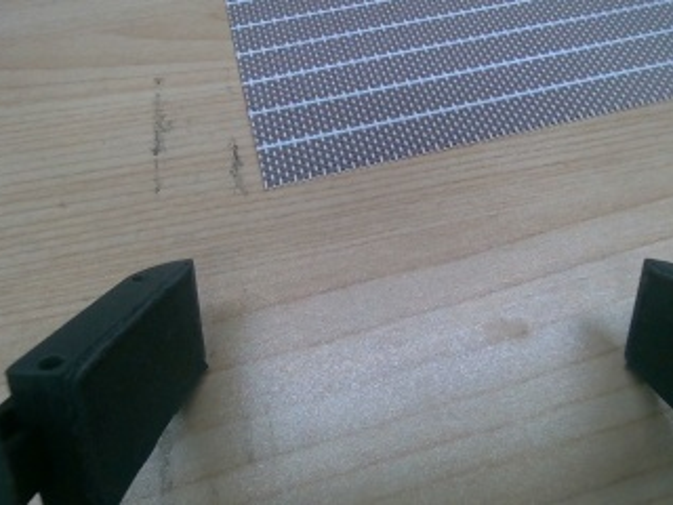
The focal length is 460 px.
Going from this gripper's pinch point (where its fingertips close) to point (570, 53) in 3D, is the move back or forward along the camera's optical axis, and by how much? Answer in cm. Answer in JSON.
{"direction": "forward", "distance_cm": 2.2}

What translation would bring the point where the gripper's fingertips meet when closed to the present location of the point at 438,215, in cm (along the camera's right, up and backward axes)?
(0.8, 1.6, -0.1)

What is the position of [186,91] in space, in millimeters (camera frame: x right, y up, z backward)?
(-44, 47, -136)

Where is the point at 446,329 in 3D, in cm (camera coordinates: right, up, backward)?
(2.5, -1.7, -10.0)

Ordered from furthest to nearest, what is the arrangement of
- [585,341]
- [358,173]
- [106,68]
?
[106,68], [358,173], [585,341]

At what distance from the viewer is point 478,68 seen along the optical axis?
5.24 inches

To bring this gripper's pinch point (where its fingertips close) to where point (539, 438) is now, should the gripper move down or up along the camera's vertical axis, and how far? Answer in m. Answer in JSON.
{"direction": "down", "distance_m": 0.031}

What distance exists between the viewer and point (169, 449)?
93 mm

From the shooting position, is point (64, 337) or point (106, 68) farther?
point (106, 68)

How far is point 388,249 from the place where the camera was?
0.11 m

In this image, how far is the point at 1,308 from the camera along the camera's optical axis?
110 millimetres

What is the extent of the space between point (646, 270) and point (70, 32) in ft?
0.57

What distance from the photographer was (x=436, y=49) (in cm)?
13.7

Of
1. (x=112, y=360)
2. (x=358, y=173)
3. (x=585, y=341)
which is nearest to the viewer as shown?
(x=112, y=360)

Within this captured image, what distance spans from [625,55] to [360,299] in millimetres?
112

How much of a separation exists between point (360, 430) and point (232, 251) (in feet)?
0.17

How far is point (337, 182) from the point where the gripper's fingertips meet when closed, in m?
0.03

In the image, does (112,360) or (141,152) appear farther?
(141,152)

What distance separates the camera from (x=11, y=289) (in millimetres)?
112

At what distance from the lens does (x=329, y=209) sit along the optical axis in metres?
0.12

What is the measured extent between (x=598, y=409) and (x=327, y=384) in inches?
2.21

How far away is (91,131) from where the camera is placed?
0.433 ft

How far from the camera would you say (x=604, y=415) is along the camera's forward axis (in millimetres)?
89

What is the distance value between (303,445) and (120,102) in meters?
0.11

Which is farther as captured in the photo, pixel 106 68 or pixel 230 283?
pixel 106 68

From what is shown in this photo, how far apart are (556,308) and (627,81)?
7.7 centimetres

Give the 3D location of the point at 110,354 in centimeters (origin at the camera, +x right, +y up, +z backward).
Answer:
(-3.1, -1.4, -6.4)
